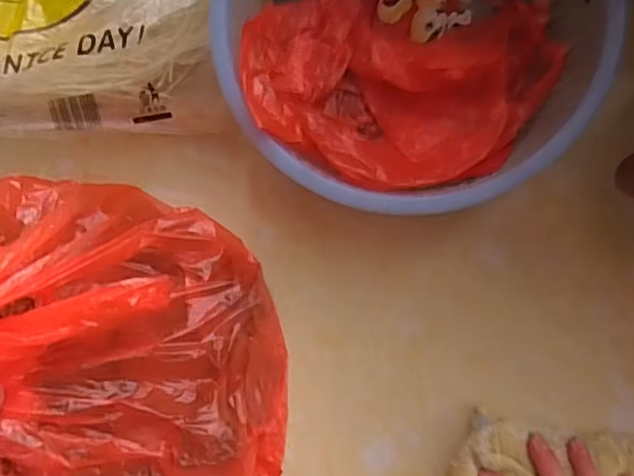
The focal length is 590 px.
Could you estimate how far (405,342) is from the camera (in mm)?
487

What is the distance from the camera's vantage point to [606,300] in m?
0.471

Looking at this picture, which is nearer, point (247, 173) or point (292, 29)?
point (292, 29)

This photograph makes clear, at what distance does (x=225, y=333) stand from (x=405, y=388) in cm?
15.4

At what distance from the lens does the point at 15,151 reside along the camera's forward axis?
0.549 m

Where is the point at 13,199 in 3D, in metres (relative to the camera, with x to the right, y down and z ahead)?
(-0.236, -0.030, 0.467)

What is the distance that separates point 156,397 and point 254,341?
0.083m

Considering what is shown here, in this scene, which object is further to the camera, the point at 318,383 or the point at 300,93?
the point at 318,383

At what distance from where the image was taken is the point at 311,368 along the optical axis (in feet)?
1.630

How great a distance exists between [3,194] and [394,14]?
1.140 feet

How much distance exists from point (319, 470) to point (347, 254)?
17.8 cm

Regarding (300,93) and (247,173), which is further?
(247,173)

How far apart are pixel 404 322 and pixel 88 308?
0.801ft

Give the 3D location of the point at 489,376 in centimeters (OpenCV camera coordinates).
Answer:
(14.0, 11.2, 47.9)

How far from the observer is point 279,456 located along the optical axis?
0.490 m

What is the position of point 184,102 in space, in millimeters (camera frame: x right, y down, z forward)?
(-109, -112, 492)

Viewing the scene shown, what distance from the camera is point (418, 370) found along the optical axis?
48.4cm

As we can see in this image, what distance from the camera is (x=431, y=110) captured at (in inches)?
18.83

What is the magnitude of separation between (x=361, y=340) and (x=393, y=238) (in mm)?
88

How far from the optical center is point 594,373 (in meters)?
0.469

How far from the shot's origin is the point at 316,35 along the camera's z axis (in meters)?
0.469
